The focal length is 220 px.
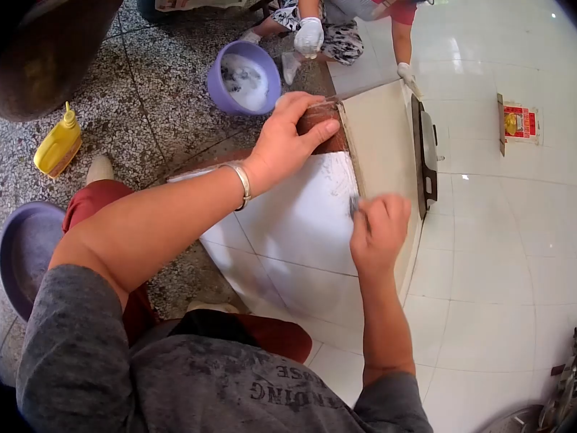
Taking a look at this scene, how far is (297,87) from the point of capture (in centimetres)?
123.0

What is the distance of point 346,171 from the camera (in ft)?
0.958

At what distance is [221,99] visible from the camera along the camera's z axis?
2.486 feet

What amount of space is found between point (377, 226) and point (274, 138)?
0.162 m

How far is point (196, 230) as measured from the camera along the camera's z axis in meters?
0.207

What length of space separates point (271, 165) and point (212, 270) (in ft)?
2.400

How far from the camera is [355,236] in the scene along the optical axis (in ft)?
0.952

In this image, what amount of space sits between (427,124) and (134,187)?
1.249 m

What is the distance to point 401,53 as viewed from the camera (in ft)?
2.290

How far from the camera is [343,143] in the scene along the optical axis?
0.885 ft

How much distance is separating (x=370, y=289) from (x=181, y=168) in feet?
2.366

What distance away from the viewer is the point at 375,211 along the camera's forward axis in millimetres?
258

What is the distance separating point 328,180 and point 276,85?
80.2 cm

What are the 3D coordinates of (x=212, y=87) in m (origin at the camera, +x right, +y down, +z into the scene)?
(-0.302, -0.504, 0.729)

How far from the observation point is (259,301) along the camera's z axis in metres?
0.832

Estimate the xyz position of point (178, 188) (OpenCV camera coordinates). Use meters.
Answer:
(-0.107, -0.027, 0.196)

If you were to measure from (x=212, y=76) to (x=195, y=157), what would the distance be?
328 millimetres

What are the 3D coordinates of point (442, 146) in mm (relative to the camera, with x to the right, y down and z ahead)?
(1151, -527, 1313)
